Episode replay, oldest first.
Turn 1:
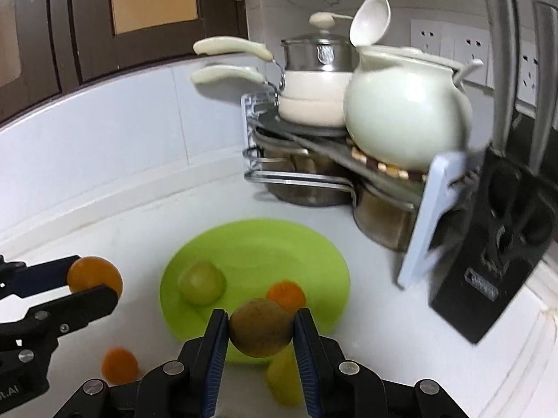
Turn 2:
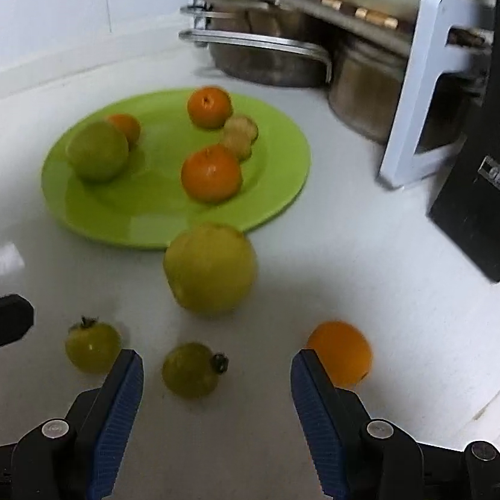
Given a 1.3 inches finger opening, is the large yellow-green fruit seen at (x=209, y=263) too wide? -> yes
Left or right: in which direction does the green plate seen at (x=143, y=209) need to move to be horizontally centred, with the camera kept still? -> right
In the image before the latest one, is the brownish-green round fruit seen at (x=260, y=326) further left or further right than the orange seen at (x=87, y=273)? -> right
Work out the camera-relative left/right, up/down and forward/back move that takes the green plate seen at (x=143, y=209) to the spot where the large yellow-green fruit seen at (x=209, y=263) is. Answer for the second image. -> right: 2.0 inches; down: 1.5 inches; back: 3.2 inches
